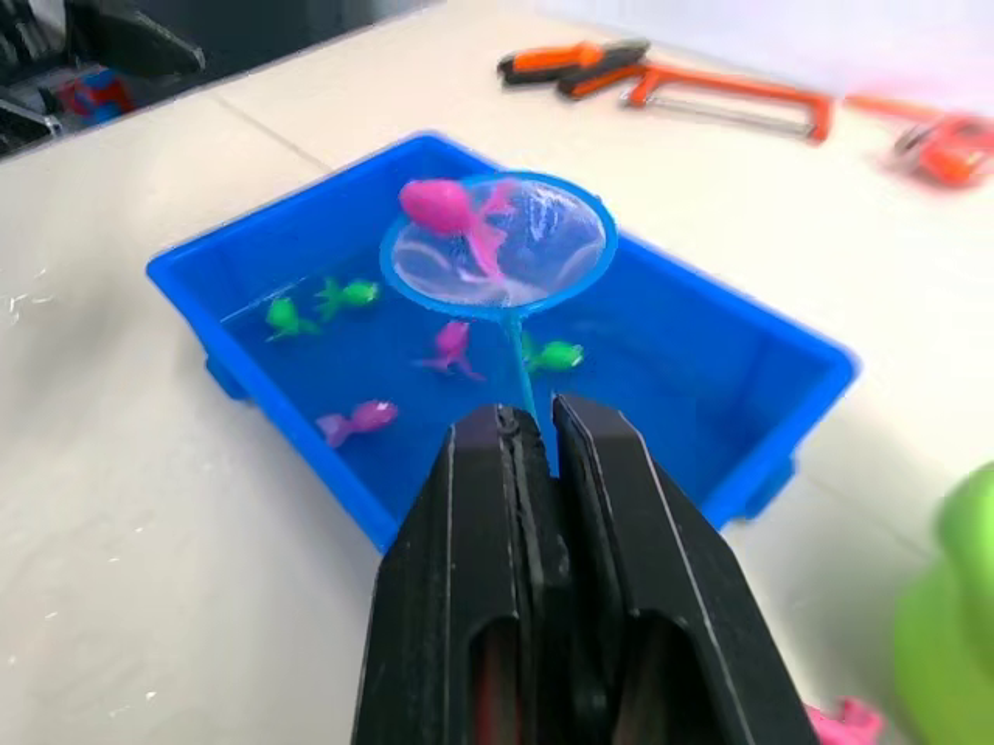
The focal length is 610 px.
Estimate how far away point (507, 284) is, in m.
0.180
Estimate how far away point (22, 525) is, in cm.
29.6
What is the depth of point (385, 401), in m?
0.311
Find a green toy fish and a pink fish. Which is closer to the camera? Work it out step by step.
Green toy fish: at (357, 294), depth ≈ 35.9 cm
Pink fish: at (370, 415), depth ≈ 30.0 cm
Comparison: 30.0 < 35.9
Closer to the camera: pink fish
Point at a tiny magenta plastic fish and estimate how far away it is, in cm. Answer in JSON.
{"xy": [454, 337], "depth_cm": 32.1}
